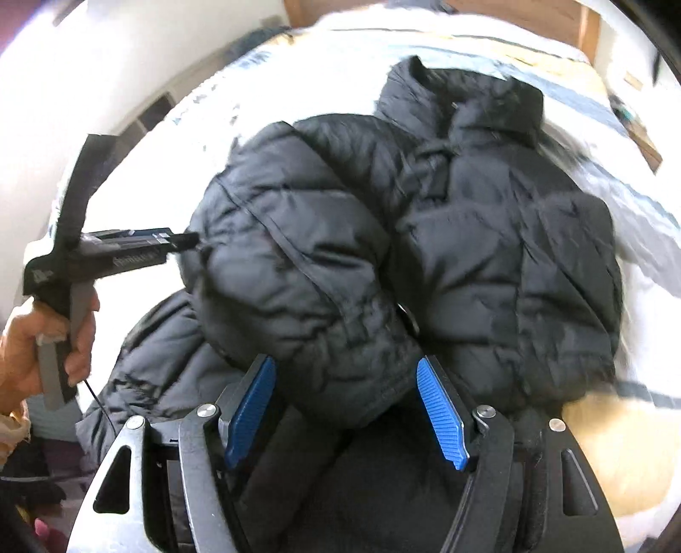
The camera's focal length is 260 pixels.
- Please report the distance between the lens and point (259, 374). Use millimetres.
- The camera is 96 millimetres from point (259, 374).
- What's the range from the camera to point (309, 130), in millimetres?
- Roughly 331 millimetres.
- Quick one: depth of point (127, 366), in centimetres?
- Roughly 20.9 centimetres from the viewpoint.
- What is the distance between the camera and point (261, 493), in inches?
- Depth: 5.5 inches.
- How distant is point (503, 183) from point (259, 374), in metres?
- I'd say 0.312 metres.
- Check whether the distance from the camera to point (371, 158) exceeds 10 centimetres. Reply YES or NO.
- YES.
